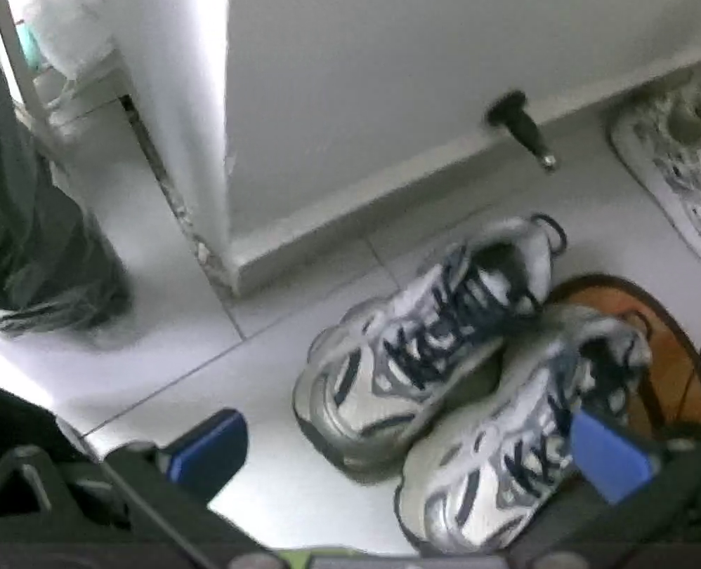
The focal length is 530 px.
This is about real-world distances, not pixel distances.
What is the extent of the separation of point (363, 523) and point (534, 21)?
404 millimetres

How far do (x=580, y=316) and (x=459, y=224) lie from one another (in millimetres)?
154

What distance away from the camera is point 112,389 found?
39.2 centimetres

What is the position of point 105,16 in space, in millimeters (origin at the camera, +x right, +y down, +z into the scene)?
(-242, -253, 408)

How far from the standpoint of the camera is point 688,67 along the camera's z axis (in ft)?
1.87

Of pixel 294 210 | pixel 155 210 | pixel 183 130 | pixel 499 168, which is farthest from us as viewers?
pixel 499 168

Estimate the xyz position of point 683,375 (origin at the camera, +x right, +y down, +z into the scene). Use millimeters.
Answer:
(371, 102, 488)

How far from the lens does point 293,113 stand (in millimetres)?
266

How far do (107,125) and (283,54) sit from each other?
32.8 centimetres

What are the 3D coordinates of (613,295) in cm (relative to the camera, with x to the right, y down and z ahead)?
(27.9, 1.1, 50.1)

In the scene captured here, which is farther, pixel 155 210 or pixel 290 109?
pixel 155 210

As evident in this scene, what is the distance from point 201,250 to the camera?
446 millimetres

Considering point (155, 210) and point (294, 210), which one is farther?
point (155, 210)

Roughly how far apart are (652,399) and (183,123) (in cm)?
50.7

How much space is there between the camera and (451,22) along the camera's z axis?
0.27 meters

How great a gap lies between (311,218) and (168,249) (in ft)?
0.47

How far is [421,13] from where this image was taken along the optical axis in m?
0.24

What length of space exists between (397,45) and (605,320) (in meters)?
0.26

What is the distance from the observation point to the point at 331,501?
1.285 ft

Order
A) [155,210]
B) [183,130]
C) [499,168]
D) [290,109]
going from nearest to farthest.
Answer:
[290,109] < [183,130] < [155,210] < [499,168]

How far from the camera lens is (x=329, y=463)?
1.321 feet

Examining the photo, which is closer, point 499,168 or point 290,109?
point 290,109

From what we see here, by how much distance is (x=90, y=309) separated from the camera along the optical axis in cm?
36.4
